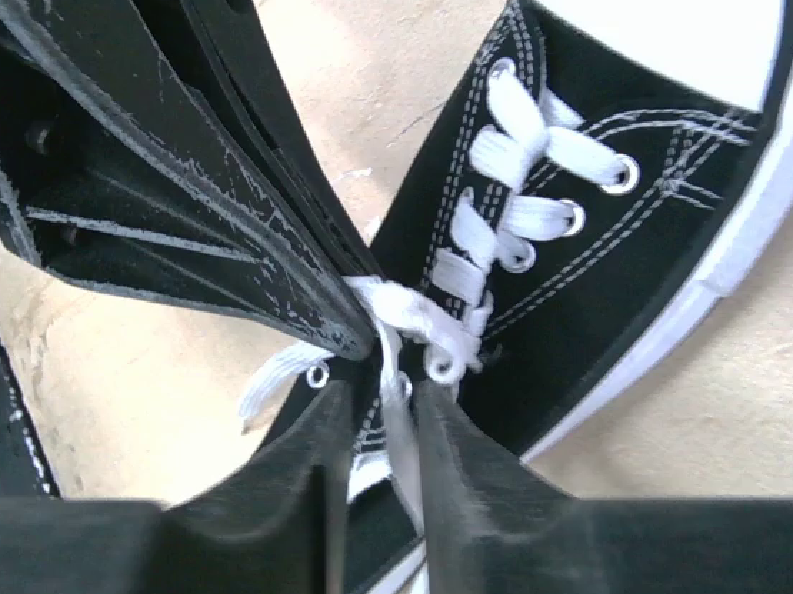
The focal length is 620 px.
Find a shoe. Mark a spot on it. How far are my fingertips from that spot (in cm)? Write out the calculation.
Where the fingertips would meet: pixel (383, 392), depth: about 15.0 cm
Shoe: pixel (599, 190), depth: about 14.9 cm
Ahead = object depth - fingertip depth = 14.9 - 15.0 = -0.1 cm
Right of the fingertips: about 5.2 cm
Down from the fingertips: about -4.8 cm
Straight-line distance = sqrt(ahead^2 + right^2 + down^2) = sqrt((-0.1)^2 + 5.2^2 + (-4.8)^2) = 7.1 cm
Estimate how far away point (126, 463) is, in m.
0.30
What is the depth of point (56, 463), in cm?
33.3
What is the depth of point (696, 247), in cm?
14.0
